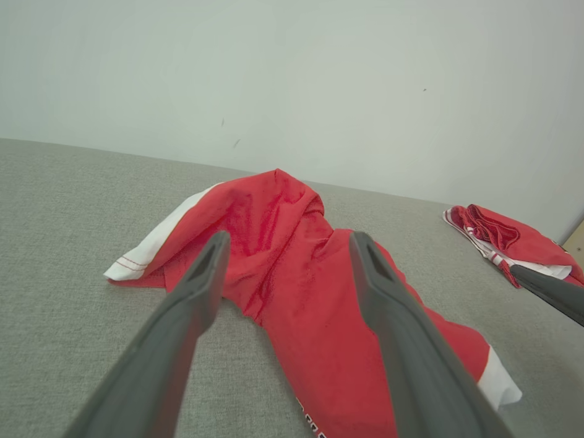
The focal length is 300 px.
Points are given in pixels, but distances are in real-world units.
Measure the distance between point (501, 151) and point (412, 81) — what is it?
0.35m

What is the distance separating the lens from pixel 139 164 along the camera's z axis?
403mm

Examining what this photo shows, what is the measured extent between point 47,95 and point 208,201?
456 mm

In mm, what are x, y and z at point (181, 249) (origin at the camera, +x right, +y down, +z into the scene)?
(-86, 23, 228)

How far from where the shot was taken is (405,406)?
0.06 meters

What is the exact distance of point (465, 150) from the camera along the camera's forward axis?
74.5 centimetres

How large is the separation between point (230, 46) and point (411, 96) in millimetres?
381

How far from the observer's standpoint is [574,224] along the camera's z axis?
103.7 centimetres

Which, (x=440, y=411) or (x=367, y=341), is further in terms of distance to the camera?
(x=367, y=341)

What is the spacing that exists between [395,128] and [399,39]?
0.558ft

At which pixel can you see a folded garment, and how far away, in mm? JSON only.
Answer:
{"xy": [508, 240], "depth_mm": 438}

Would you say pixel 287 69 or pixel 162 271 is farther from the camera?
pixel 287 69

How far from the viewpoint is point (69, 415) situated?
152mm

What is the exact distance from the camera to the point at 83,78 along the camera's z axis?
1.544 feet

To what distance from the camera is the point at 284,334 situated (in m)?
0.20

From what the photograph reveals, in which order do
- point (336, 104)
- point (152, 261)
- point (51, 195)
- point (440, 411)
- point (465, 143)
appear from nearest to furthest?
point (440, 411), point (152, 261), point (51, 195), point (336, 104), point (465, 143)

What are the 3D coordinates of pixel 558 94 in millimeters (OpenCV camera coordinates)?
(661, -310, 730)

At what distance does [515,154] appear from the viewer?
2.607ft
